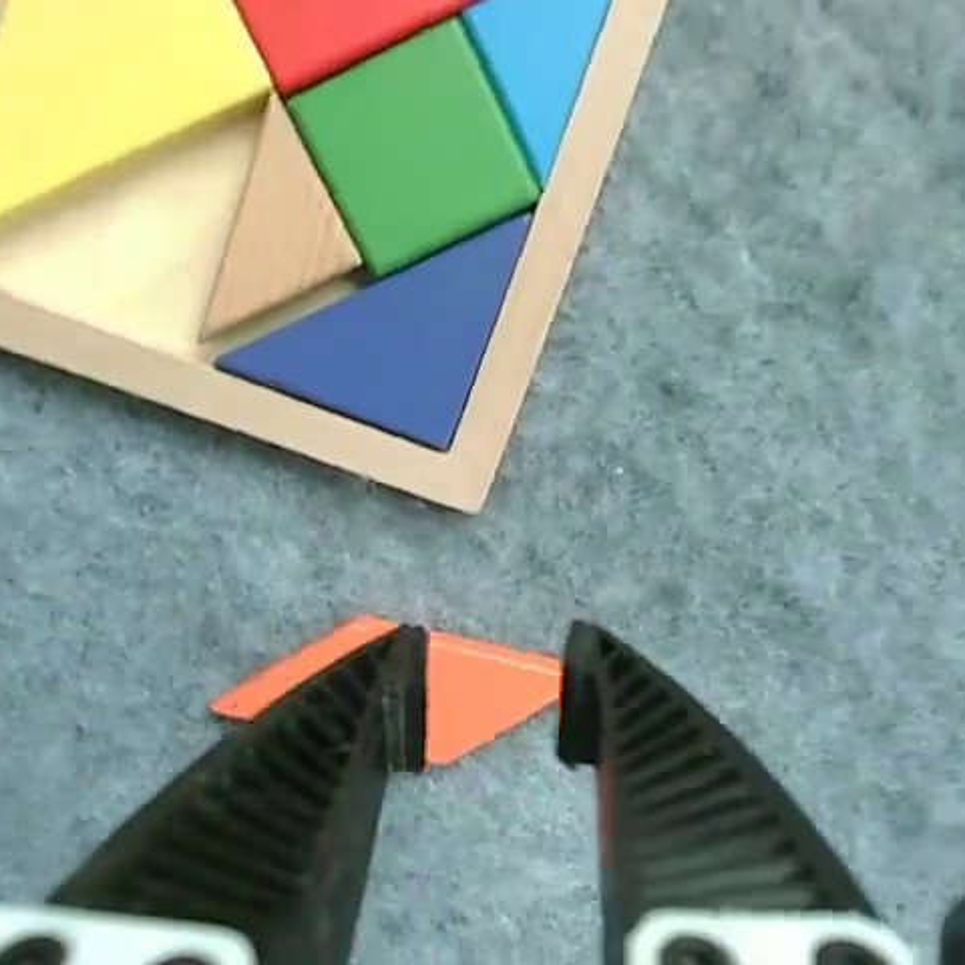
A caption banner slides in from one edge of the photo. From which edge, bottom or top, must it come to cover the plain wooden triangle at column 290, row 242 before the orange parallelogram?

top

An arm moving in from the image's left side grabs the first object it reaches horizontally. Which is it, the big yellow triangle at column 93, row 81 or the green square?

the big yellow triangle

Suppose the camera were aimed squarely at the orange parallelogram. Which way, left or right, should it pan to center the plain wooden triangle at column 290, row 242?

left

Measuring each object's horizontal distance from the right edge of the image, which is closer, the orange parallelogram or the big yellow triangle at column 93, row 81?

the orange parallelogram

